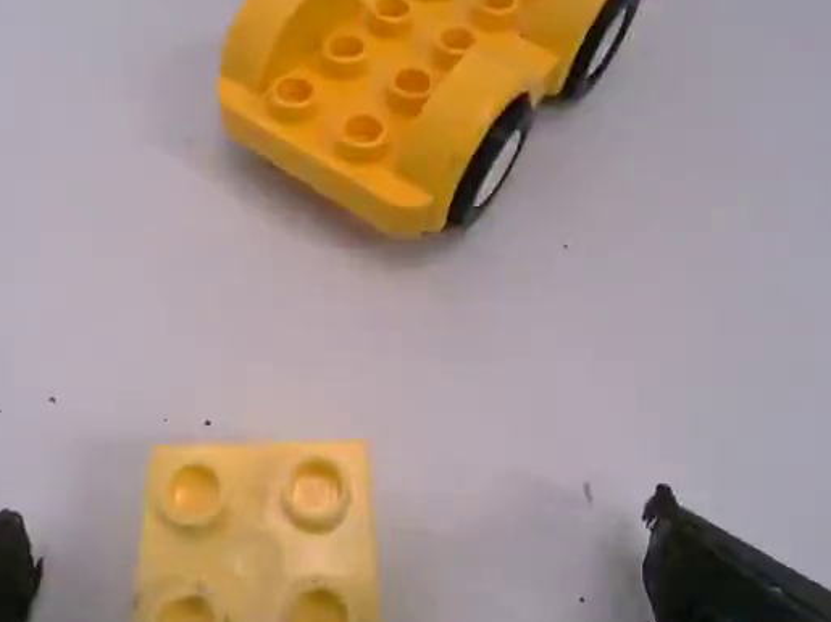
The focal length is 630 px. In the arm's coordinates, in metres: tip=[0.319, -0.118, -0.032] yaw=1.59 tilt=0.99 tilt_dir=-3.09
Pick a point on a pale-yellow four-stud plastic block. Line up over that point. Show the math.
Pale-yellow four-stud plastic block: at (255, 553)
Going straight down, the gripper lands at: (341, 543)
Offset right in the image: about -0.010 m
Offset up in the image: about -0.003 m
Image right, in the arm's axes = (cos(yaw), sin(yaw)) = (cos(1.59), sin(1.59)) = (-0.019, 1.000)
Image up, in the arm's axes = (-sin(yaw), cos(yaw)) = (-1.000, -0.019)
Move = offset right * image right + offset up * image up = -0.010 * (-0.019, 1.000) + (-0.003) * (-1.000, -0.019) = (0.003, -0.010) m
New position = tip + move = (0.319, -0.118) + (0.003, -0.010) = (0.322, -0.128) m
Distance to move = sqrt(0.003^2 + (-0.010)^2) = 0.010 m
Already lined up (within 0.02 m)? 0.010 < 0.02, so yes
